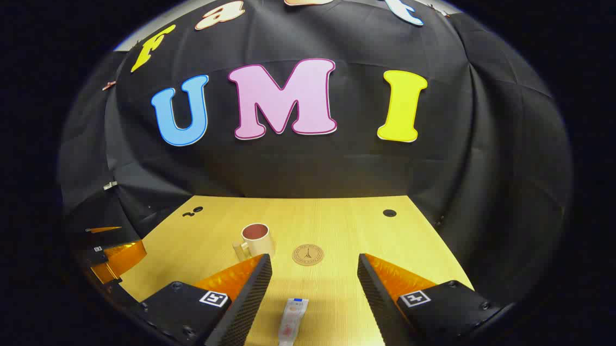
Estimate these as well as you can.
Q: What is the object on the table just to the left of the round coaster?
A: It is a mug with a handle.
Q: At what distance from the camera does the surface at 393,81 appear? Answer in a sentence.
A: That's 18.1 inches.
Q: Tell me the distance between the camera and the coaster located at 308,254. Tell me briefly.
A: Somewhere near 17.0 inches.
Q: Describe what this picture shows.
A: A fisheye view from a robot gripper shows a light wooden table with a mug and a few small items on it, in front of a black cloth backdrop decorated with colorful letters.
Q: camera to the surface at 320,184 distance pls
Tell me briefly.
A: About 27.3 inches from the camera.
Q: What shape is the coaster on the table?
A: The coaster is round.
